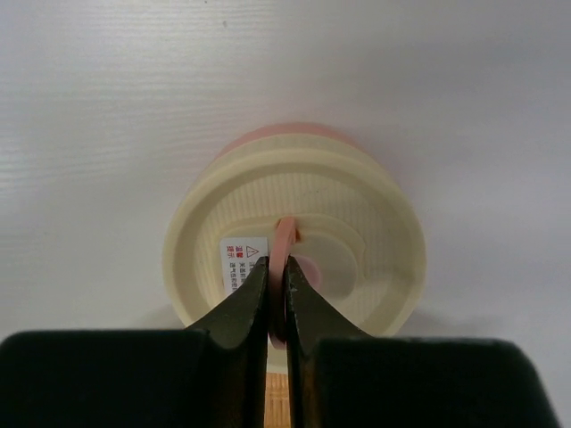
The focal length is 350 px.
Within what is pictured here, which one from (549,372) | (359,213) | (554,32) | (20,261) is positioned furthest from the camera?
(549,372)

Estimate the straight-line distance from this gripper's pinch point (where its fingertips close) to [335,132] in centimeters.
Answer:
8.2

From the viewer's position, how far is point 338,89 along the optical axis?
0.18 metres

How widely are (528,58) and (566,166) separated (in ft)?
0.22

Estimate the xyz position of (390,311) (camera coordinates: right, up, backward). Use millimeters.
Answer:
(45, -41, -150)

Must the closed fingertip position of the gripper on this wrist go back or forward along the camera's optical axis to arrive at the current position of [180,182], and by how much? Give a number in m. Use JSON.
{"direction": "forward", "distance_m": 0.053}

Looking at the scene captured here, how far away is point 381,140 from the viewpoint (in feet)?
0.62

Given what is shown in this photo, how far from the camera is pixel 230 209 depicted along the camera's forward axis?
138mm

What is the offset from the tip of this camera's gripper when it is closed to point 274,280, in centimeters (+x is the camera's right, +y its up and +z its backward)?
(0.0, -0.1, 3.1)

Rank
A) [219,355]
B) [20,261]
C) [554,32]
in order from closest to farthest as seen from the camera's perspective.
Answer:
1. [219,355]
2. [554,32]
3. [20,261]

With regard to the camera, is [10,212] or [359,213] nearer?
[359,213]

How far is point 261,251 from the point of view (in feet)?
0.46

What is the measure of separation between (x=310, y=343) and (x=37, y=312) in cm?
25.9

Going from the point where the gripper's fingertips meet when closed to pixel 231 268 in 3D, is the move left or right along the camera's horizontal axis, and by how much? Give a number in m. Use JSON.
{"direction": "left", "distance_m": 0.018}

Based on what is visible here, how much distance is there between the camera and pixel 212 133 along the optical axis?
0.623ft

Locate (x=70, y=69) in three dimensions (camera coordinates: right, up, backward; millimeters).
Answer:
(-110, 75, -177)

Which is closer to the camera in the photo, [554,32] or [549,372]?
[554,32]

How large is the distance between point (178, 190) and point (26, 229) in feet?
0.34

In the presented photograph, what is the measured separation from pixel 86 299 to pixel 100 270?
0.03m

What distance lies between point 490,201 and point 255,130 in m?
0.14

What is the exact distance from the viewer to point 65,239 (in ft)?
0.72

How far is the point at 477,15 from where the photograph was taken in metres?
0.16

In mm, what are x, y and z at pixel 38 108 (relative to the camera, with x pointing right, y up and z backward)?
(-132, 58, -185)

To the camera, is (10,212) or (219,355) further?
(10,212)

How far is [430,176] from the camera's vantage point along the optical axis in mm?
199

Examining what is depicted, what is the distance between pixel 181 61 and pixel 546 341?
306 millimetres

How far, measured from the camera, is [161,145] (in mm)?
193
